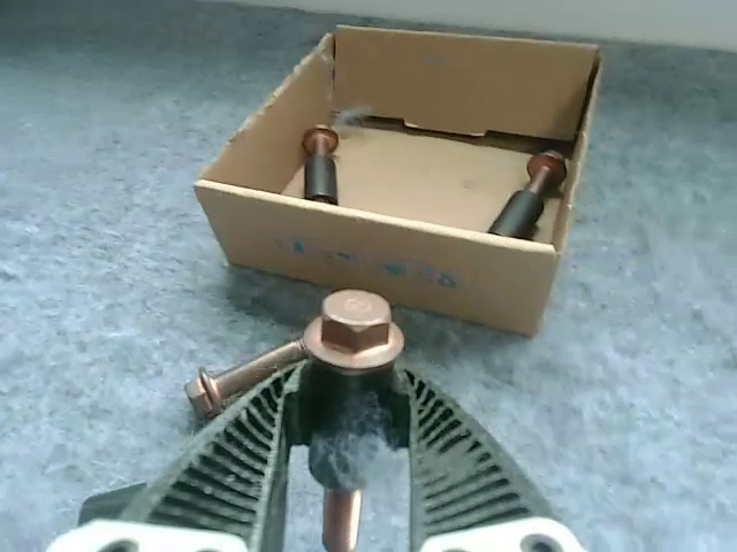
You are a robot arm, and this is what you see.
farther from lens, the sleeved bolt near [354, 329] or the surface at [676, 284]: The surface at [676, 284]
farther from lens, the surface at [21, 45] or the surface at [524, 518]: The surface at [21, 45]
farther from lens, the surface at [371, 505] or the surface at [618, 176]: The surface at [618, 176]
